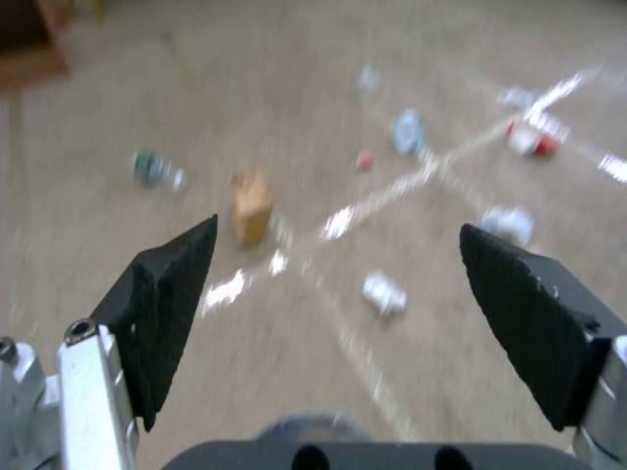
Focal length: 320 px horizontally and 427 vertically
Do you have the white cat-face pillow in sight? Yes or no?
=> No.
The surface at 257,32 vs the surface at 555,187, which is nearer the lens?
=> The surface at 555,187 is closer.
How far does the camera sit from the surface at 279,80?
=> 52.8 in.
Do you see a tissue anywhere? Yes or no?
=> Yes.
